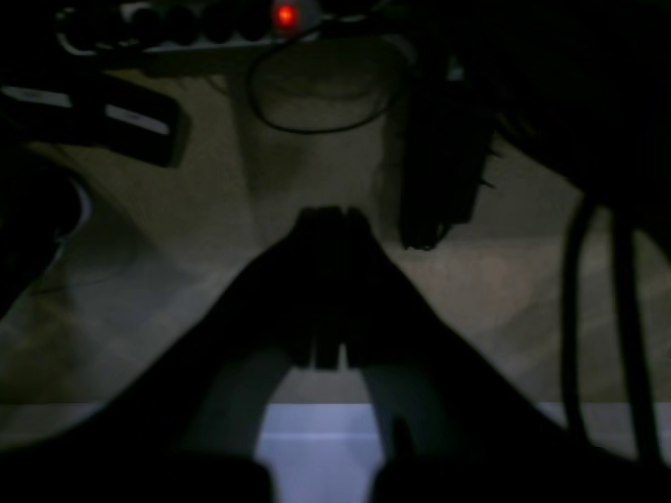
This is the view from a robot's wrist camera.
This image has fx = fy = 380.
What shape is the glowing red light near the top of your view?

Small and round

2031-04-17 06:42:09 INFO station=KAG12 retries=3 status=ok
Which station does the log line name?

The log line names station KAG12.

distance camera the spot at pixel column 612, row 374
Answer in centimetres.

111.3

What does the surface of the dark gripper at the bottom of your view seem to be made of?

It looks like dark plastic or rubber, though the dim light makes it hard to be certain.

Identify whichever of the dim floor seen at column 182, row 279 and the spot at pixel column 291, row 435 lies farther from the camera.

spot at pixel column 291, row 435

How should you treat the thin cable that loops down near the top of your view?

Move slowly around it and avoid snagging or pulling it.

